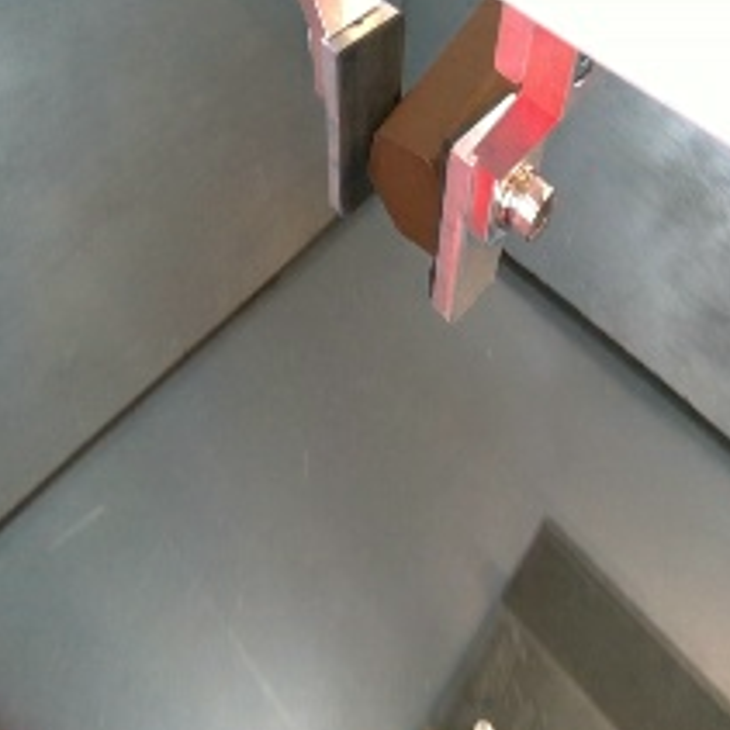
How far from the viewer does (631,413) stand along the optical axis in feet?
1.07

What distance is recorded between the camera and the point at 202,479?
1.003ft

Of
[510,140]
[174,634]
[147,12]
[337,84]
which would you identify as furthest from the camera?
[147,12]

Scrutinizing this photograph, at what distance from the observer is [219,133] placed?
33.3 centimetres

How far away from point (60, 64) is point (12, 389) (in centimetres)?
13.2

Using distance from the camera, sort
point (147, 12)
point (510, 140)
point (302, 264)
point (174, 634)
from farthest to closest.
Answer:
point (302, 264), point (147, 12), point (174, 634), point (510, 140)

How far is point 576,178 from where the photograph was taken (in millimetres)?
346

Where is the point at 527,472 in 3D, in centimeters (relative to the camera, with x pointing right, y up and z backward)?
(9.3, -4.6, -31.0)

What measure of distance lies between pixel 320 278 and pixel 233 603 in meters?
0.17

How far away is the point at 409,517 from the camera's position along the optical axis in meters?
0.30

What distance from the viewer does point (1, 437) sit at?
0.28 metres

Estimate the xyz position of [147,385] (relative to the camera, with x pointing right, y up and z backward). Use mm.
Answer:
(-128, -9, -321)

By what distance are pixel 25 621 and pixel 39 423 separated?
0.07 metres

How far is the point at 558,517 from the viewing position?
0.979ft

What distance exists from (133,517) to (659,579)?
282mm

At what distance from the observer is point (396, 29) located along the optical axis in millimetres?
136

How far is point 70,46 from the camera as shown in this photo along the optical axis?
28.7 cm

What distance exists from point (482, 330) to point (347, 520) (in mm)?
130

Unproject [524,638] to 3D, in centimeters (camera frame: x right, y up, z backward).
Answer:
(7.8, -10.0, -26.5)

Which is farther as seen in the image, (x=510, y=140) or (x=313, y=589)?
(x=313, y=589)

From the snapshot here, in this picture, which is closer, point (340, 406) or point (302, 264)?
point (340, 406)

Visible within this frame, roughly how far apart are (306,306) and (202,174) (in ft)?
0.29

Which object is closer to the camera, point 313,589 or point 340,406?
point 313,589
